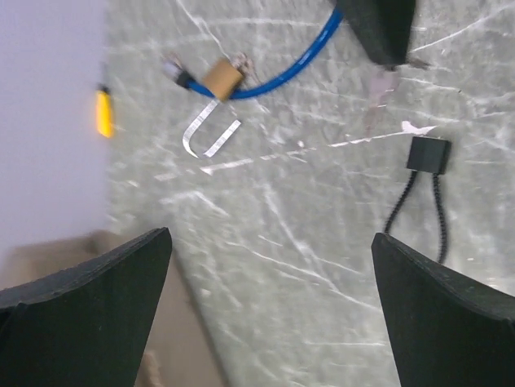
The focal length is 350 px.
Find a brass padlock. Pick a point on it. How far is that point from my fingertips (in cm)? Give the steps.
Where the fingertips would meet: at (271, 239), depth ≈ 14.9 cm
Brass padlock: at (222, 79), depth ≈ 47.5 cm
Forward = object depth − fingertip depth = 47.5 − 14.9 = 32.6 cm
Right of the fingertips ≈ -7.9 cm
Down from the fingertips ≈ -17.7 cm
Straight-line distance = √(forward² + right² + down²) = √(32.6² + (-7.9)² + (-17.7)²) = 37.9 cm
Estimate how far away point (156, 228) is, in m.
0.589
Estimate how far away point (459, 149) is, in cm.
32.0
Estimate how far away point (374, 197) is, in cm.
36.7
